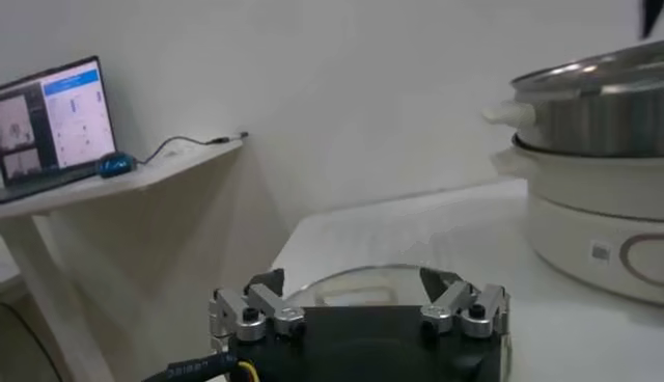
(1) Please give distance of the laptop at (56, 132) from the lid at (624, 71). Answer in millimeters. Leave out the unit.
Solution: 970
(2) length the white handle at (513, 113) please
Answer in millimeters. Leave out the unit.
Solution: 55
